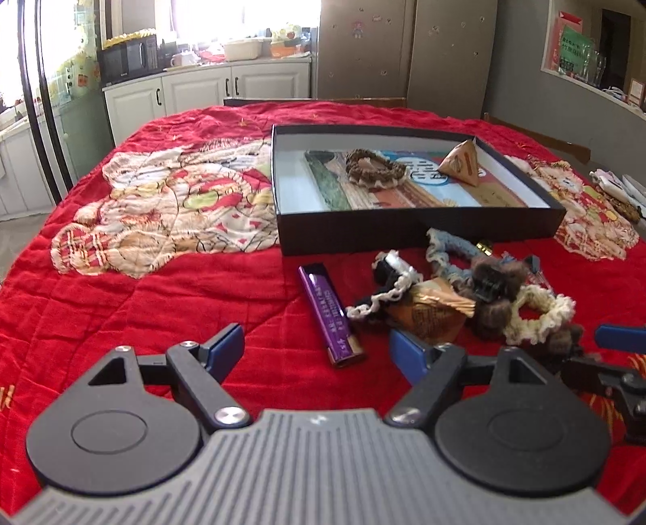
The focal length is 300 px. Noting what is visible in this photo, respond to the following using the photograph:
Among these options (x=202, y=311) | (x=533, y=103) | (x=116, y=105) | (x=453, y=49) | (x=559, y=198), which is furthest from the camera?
(x=116, y=105)

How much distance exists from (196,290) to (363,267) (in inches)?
5.10

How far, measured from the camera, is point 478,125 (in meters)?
0.591

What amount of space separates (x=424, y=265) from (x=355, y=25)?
1344 millimetres

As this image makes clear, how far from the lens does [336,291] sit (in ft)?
0.707

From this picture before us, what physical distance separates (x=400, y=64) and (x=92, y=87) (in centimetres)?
196.1

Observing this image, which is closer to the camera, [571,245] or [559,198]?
[571,245]

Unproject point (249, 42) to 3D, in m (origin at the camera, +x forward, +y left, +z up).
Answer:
(1.434, 0.422, 1.286)

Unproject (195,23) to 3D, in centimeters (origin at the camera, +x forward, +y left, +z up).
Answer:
(151.1, 88.5, 165.4)

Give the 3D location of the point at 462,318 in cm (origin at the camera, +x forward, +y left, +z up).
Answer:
(16.6, -8.7, -3.8)

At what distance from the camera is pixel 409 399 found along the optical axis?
0.067 metres

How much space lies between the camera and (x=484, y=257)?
193mm

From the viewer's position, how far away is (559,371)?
0.142m

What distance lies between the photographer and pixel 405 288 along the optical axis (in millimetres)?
162

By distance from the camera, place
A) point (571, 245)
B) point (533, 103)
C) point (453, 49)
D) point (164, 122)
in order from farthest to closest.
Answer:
point (453, 49) > point (533, 103) > point (164, 122) > point (571, 245)

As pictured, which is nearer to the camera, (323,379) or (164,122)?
(323,379)

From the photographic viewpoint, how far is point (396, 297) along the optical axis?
0.534ft

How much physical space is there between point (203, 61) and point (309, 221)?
189.0 centimetres

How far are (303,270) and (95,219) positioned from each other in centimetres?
25.6

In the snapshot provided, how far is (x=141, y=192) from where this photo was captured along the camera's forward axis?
312 mm

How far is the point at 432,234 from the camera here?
22.6cm

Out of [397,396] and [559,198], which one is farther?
[559,198]

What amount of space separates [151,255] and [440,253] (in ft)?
0.794
